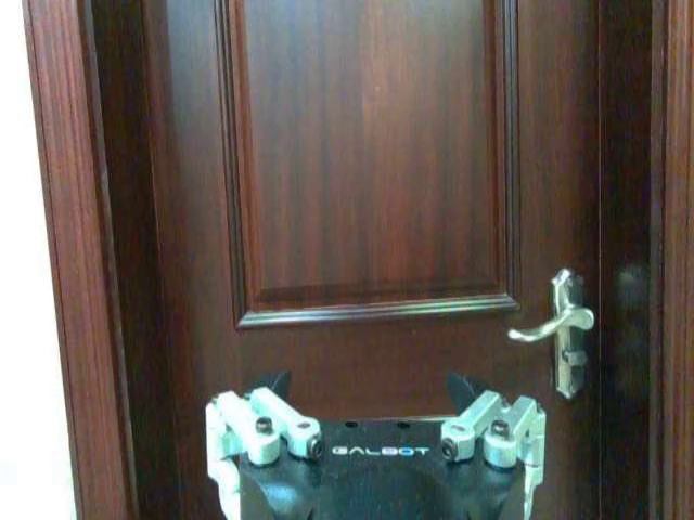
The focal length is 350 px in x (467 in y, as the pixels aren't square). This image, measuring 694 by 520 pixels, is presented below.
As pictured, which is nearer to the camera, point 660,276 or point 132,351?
point 660,276

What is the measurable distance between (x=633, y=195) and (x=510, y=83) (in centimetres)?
19.7

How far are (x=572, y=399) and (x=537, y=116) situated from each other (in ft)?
1.06

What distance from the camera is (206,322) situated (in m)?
0.56

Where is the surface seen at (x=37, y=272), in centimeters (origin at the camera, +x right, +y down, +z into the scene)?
(-43.1, 1.1, 47.7)

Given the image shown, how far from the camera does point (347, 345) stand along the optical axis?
0.55m

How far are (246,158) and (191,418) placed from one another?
32.4 cm

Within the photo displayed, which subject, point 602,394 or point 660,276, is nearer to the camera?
point 660,276

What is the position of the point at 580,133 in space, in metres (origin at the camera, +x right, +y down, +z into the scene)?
(0.332, -0.141, 0.515)

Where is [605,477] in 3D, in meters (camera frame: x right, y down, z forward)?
(0.368, 0.236, 0.513)

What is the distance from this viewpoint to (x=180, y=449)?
564 mm

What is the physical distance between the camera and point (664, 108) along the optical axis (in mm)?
413

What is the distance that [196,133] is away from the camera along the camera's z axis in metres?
0.54

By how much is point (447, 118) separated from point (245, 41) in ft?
1.04

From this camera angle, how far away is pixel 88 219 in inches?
17.72

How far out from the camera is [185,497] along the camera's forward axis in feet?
1.87

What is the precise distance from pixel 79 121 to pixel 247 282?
0.26 meters

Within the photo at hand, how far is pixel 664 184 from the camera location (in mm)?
416

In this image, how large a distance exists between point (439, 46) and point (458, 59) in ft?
0.10

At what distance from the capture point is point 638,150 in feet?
1.45

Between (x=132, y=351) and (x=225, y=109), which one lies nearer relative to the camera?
(x=132, y=351)
